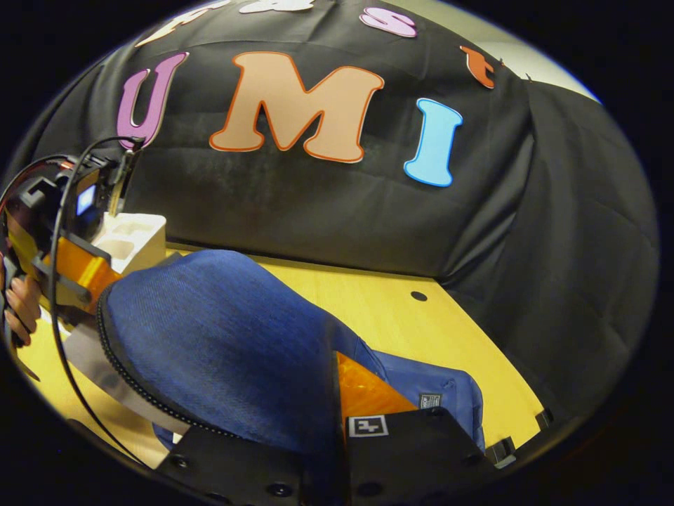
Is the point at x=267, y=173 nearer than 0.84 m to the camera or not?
Yes
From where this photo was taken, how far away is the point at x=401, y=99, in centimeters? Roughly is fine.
Around 45 cm.
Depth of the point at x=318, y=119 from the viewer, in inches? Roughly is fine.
The depth is 17 in.
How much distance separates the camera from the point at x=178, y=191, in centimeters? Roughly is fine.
Roughly 45 cm from the viewpoint.
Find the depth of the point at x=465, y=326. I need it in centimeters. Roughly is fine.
The point at x=465, y=326 sits about 52 cm away.
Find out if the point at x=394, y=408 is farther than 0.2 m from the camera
No
